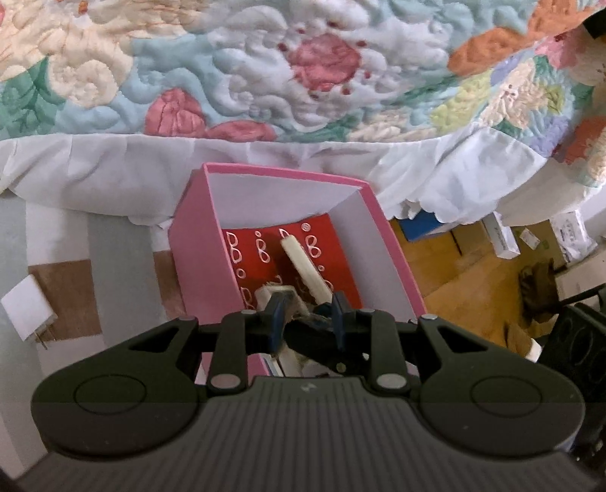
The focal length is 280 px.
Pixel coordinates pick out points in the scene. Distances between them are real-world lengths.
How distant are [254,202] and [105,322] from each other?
0.182 m

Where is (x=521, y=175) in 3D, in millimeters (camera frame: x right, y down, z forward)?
(387, -103, 390)

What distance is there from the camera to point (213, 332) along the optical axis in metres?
0.091

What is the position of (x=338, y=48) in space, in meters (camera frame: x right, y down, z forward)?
(0.019, -0.107, 0.138)

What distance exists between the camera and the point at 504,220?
55.6 centimetres

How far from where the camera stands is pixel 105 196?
202mm

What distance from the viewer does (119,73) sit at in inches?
5.19

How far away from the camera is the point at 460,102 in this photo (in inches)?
10.48

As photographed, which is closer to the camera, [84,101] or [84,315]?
[84,101]

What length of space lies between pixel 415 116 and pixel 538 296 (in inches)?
50.59

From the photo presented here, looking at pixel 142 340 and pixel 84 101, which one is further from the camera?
pixel 84 101

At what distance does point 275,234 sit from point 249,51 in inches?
8.71

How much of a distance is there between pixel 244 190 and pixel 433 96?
0.196 m

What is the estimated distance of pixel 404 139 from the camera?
0.291 m

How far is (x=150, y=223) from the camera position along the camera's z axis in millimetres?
251

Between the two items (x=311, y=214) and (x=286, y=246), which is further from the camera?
(x=311, y=214)

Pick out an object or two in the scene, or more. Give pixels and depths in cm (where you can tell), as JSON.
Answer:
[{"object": "white plug cube", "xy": [27, 310]}, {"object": "open pink box", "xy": [197, 265], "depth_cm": 20.5}, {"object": "red patterned card", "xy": [265, 242], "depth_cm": 32.0}, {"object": "cream stick", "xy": [303, 265], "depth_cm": 29.2}, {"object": "floral quilt", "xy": [303, 76], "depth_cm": 15.8}]

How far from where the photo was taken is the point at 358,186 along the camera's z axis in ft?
1.071
